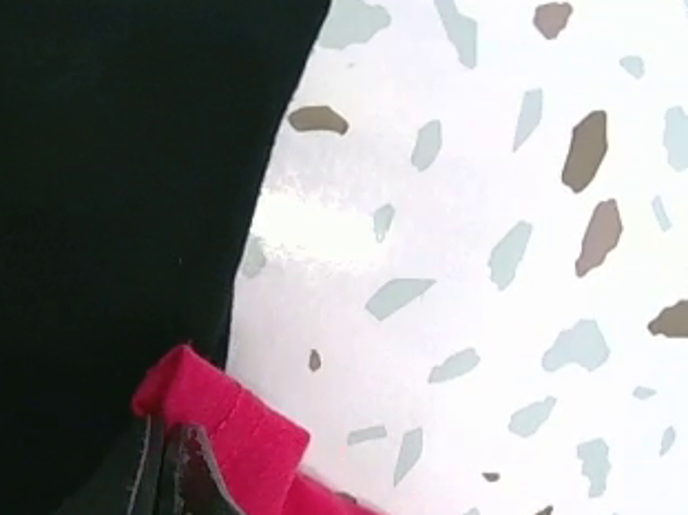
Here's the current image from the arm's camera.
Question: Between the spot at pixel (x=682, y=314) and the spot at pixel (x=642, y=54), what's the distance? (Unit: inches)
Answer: 2.9 inches

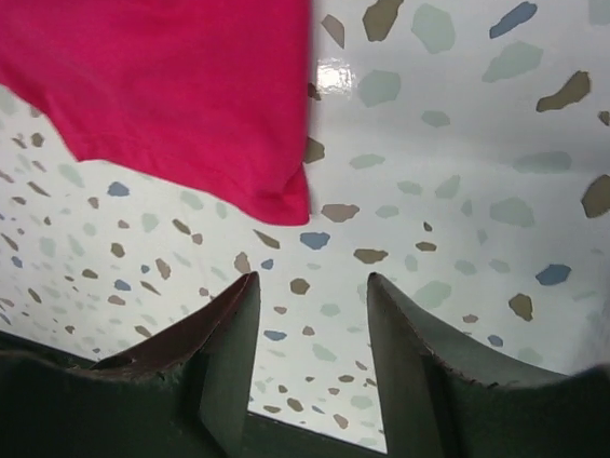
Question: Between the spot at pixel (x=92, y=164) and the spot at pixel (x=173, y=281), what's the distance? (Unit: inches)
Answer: 3.9 inches

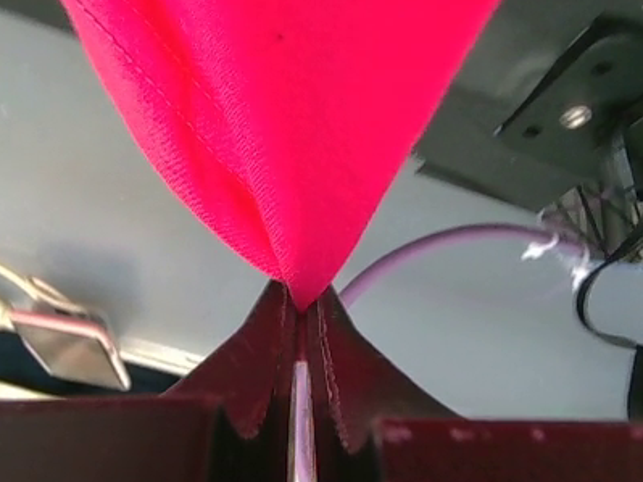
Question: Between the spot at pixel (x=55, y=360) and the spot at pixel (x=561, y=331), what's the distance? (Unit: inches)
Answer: 16.5 inches

